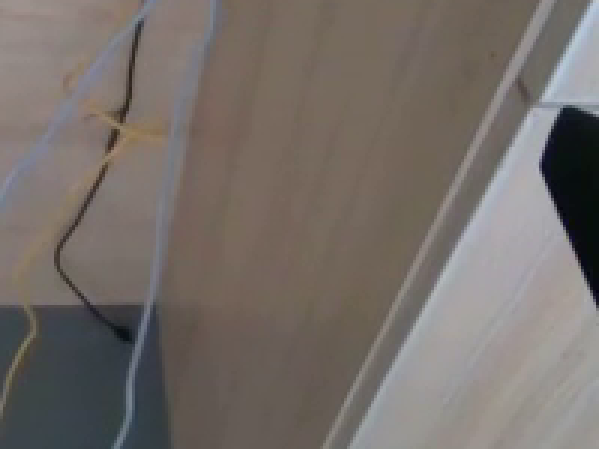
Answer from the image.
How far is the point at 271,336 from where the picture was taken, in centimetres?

72.7 cm

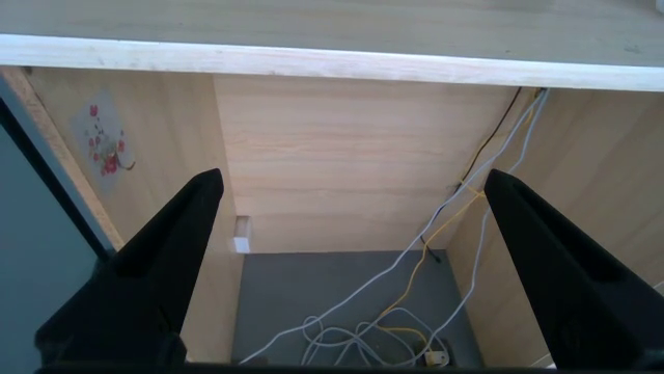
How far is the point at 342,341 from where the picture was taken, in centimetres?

101.3 cm

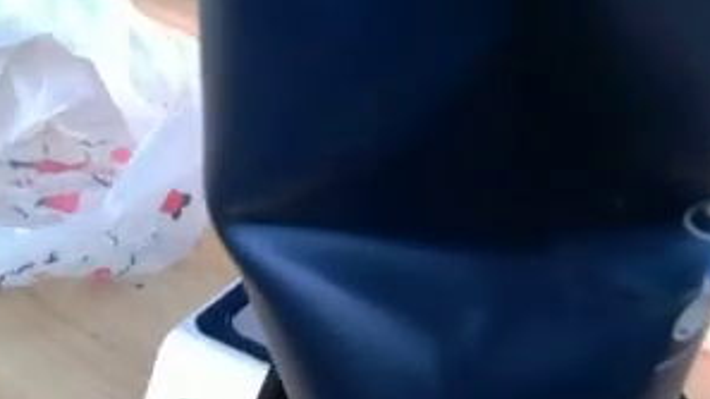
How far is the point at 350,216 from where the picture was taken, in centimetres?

5.3 cm

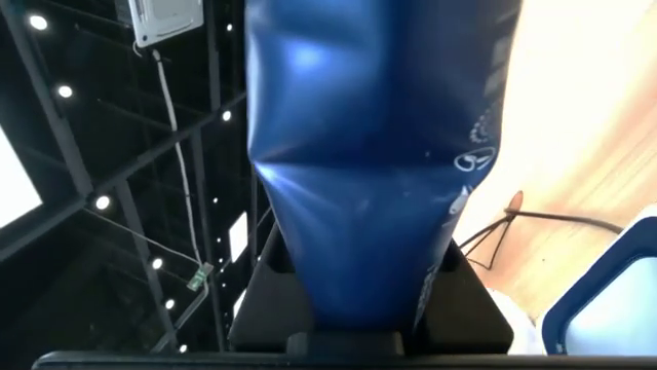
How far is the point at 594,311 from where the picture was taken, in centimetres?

16.2 cm

